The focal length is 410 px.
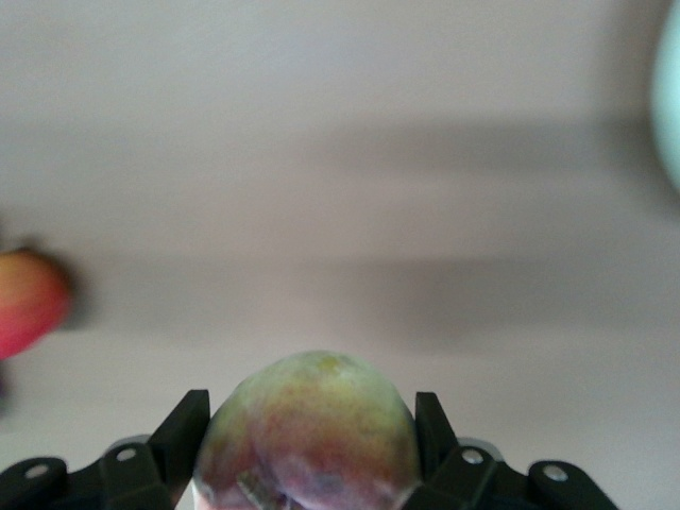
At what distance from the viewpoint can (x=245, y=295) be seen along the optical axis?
0.322m

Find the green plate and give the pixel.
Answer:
(670,95)

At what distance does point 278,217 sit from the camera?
0.964ft

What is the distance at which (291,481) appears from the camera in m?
0.117

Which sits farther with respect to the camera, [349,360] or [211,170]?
[211,170]

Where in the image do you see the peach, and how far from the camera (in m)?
(307, 430), 0.122 m

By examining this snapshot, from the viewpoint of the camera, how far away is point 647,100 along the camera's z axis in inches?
9.59

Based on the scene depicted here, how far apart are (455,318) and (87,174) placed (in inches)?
11.42

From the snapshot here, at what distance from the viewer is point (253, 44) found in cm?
25.0

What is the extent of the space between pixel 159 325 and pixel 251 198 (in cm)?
14.2

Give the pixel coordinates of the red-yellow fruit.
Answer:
[28,303]

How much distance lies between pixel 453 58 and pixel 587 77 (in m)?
0.080

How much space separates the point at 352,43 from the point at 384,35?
19mm

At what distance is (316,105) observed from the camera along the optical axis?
0.262m

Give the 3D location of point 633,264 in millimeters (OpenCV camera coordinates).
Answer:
(204, 5, 286)

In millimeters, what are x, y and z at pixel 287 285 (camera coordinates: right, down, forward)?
(-42, 22, 316)

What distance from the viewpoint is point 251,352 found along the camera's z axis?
344 mm

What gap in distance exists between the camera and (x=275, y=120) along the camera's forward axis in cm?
26.7

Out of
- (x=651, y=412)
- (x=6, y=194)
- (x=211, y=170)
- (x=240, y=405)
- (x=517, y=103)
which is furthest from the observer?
(x=651, y=412)

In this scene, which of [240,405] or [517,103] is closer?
[240,405]
